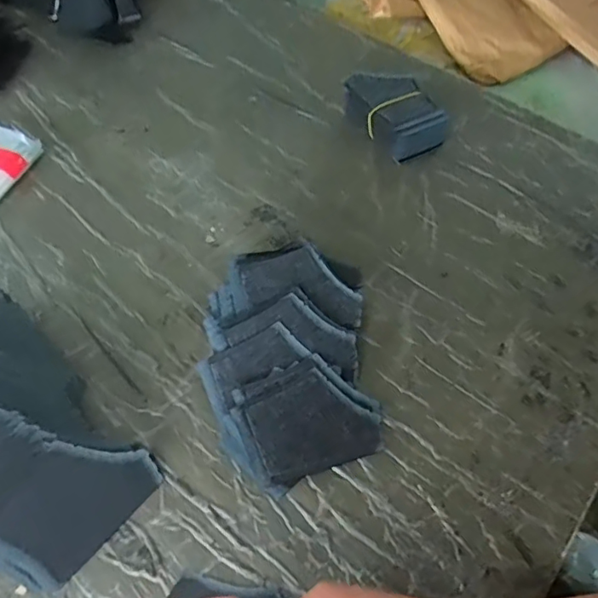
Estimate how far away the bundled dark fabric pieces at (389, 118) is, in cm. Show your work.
Edges: (354, 74), (434, 148)
Real span ≈ 12.4 cm
Span in pixels = √((434 − 354)² + (148 − 74)²) = 109 px
Focal length ≈ 530 px
Distance = focal length × real span / span in pixels = 530 × 12.4 / 109 = 60.3 cm
